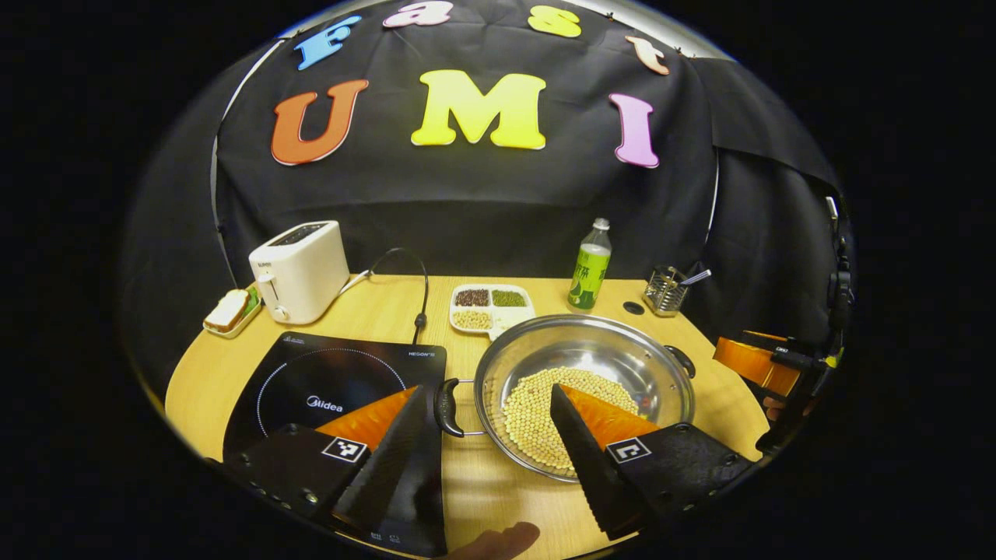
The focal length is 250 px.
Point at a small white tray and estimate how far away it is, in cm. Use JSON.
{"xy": [506, 316], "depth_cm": 42.7}
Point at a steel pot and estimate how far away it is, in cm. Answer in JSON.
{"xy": [589, 343], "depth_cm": 31.6}
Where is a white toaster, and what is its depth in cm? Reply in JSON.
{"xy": [299, 261], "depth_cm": 31.0}
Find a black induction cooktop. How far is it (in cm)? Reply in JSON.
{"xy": [323, 376], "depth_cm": 22.1}
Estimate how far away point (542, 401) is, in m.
0.252
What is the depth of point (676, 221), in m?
0.625
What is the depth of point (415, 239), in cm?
62.8
